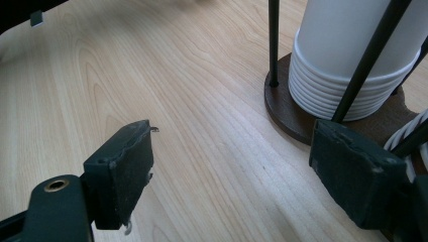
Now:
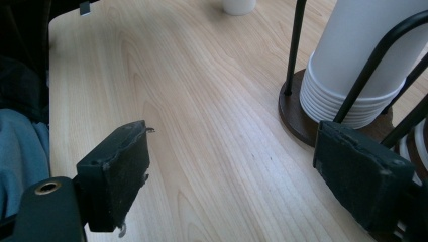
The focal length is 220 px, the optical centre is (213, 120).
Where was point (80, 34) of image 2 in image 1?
[31, 48]
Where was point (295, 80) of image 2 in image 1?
[280, 67]
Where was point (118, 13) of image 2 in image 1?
[74, 19]
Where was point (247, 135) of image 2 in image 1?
[232, 142]
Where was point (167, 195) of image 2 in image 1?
[139, 231]
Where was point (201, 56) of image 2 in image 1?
[170, 55]
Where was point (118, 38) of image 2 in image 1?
[75, 47]
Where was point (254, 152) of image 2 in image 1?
[243, 162]
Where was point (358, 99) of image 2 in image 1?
[366, 80]
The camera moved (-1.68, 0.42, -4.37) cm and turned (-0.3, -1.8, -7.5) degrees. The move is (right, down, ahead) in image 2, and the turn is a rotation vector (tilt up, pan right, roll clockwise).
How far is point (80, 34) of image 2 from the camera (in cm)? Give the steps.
In image 1: (31, 48)
Lens distortion: small
Corrected for the turn = (31, 48) rotated by (0.3, 1.8, 7.5) degrees = (53, 26)
Disparity in x = 53 - 80 = -27 px
Pixels from centre = 53 - 213 = -160 px
Depth = (focal length * move right - pixels from centre * move ahead) / disparity = (220 * (-1.68) - (-160) * (-4.37)) / (-27) = (-369.6 - 699.2) / (-27) = -1068.8 / (-27) = 39.6 cm
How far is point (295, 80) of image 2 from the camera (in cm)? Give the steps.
In image 1: (280, 67)
Lens distortion: small
Corrected for the turn = (280, 67) rotated by (0.3, 1.8, 7.5) degrees = (294, 75)
Disparity in y = 75 - 80 = -5 px, too small to triangulate
Depth: about 25.1 cm
